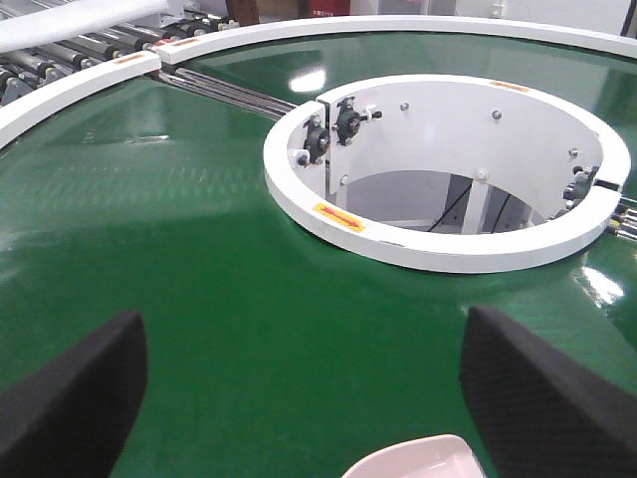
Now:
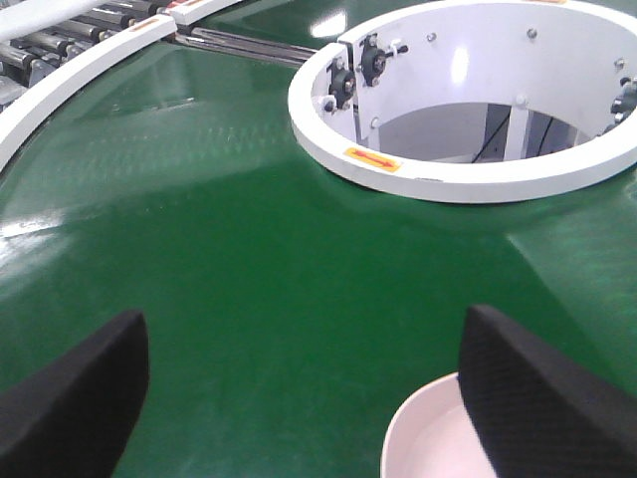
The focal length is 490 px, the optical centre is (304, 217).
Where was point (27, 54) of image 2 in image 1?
[4, 70]
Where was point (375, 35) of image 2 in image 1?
[353, 98]
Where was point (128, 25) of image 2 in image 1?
[113, 56]
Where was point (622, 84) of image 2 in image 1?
[575, 172]
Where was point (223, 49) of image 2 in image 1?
[204, 92]
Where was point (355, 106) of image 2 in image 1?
[327, 162]
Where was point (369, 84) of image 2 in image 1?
[343, 143]
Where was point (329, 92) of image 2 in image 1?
[304, 146]
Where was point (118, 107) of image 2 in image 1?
[92, 135]
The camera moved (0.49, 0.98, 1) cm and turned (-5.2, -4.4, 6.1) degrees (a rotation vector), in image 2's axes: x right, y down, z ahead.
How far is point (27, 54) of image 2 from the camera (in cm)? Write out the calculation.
Match in image 1: (4, 70)
Lens distortion: small
With the camera's turn undone = (4, 70) rotated by (5.2, 4.4, -6.1) degrees = (30, 59)
Disparity in y = 59 - 54 = 5 px, too small to triangulate
Estimated depth ~ 141.3 cm
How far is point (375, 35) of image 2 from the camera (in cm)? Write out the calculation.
Match in image 1: (353, 98)
Lens distortion: small
With the camera's turn undone = (353, 98) rotated by (5.2, 4.4, -6.1) degrees = (377, 42)
Disparity in y = 42 - 35 = 7 px, too small to triangulate
Estimated depth ~ 99.5 cm
